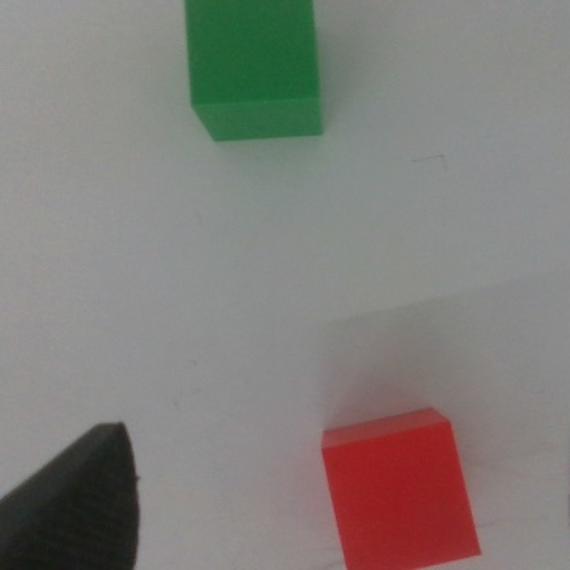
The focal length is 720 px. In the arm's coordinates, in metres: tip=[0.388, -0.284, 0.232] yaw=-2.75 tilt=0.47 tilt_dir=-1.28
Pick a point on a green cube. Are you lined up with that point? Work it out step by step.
Green cube: at (249, 67)
Going straight down, the gripper lands at: (333, 402)
Gap right in the picture ≈ -0.028 m
Gap up in the picture ≈ 0.122 m
Picture right, in the arm's axes = (cos(yaw), sin(yaw)) = (cos(-2.75), sin(-2.75)) = (-0.924, -0.382)
Picture up, in the arm's axes = (-sin(yaw), cos(yaw)) = (0.382, -0.924)
Move = gap right × picture right + gap up × picture up = -0.028 × (-0.924, -0.382) + 0.122 × (0.382, -0.924) = (0.072, -0.102) m
Target = tip + move = (0.388, -0.284) + (0.072, -0.102) = (0.460, -0.386) m
Length of the move = √(0.072² + (-0.102)²) = 0.125 m
Lined up (within 0.02 m)? 0.125 ≥ 0.02, so no
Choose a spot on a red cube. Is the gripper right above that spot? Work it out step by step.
Red cube: at (399, 486)
Going straight down, the gripper lands at: (333, 402)
Gap right in the picture ≈ 0.021 m
Gap up in the picture ≈ -0.026 m
Picture right, in the arm's axes = (cos(yaw), sin(yaw)) = (cos(-2.75), sin(-2.75)) = (-0.924, -0.382)
Picture up, in the arm's axes = (-sin(yaw), cos(yaw)) = (0.382, -0.924)
Move = gap right × picture right + gap up × picture up = 0.021 × (-0.924, -0.382) + (-0.026) × (0.382, -0.924) = (-0.029, 0.016) m
Target = tip + move = (0.388, -0.284) + (-0.029, 0.016) = (0.359, -0.268) m
Length of the move = √((-0.029)² + 0.016²) = 0.033 m
Lined up (within 0.02 m)? 0.033 ≥ 0.02, so no
